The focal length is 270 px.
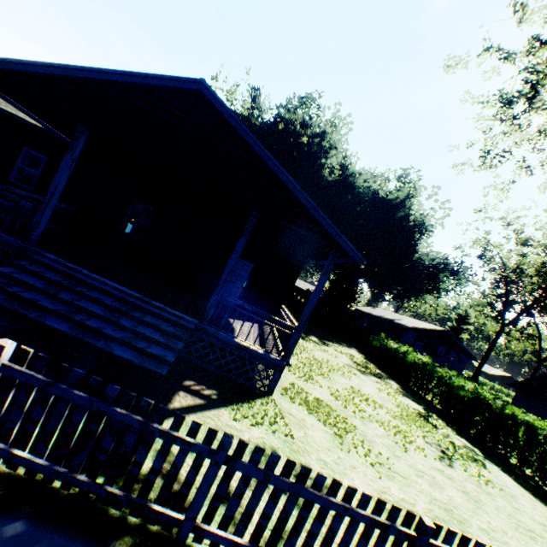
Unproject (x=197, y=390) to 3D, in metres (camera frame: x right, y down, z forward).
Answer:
(-1.73, 2.66, 6.24)

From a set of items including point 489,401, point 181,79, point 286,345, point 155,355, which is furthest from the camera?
point 489,401

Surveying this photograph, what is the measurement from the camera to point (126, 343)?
266 inches

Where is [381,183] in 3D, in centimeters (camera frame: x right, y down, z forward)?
(1586, -1323, 4012)

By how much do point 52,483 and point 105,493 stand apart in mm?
573

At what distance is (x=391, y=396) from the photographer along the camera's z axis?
14.6 m

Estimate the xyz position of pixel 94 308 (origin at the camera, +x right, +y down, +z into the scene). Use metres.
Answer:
(-4.24, 0.84, 6.47)

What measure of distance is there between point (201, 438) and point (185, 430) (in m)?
0.30

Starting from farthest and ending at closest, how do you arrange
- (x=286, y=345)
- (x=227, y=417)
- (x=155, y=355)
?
1. (x=286, y=345)
2. (x=155, y=355)
3. (x=227, y=417)

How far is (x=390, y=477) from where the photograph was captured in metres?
6.40

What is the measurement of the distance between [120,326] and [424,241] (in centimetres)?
4301

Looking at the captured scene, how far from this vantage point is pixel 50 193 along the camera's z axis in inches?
281

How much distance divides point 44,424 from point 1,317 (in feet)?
10.6

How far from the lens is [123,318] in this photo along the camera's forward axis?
6.71m

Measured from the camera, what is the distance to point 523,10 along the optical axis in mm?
10102

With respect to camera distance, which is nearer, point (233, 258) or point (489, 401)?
point (233, 258)

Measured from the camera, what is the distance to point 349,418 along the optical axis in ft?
28.8

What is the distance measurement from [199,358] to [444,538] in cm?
635

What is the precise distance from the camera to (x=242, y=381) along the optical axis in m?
7.62

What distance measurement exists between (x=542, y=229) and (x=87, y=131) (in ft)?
65.2

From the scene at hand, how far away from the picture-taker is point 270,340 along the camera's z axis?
9656 millimetres

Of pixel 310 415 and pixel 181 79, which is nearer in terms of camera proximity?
pixel 181 79

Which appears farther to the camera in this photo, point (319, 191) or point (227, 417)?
point (319, 191)
